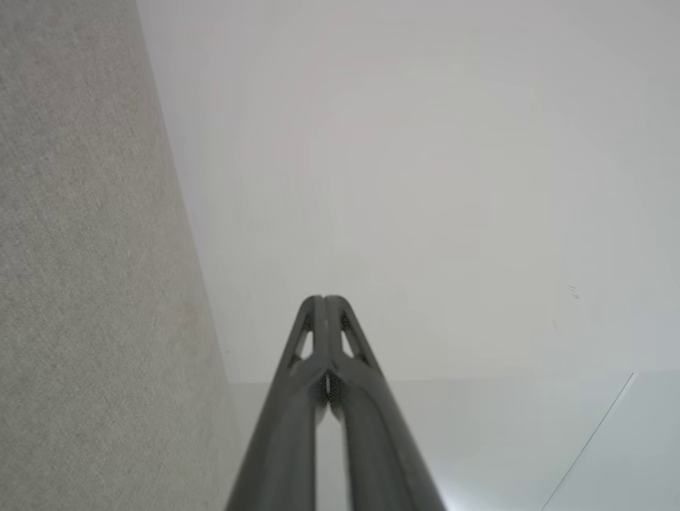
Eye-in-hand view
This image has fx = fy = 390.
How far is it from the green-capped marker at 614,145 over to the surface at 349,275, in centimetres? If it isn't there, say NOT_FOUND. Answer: NOT_FOUND
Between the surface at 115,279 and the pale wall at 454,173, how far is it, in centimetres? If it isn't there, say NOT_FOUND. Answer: 48.4 centimetres
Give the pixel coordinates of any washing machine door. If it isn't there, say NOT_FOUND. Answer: NOT_FOUND
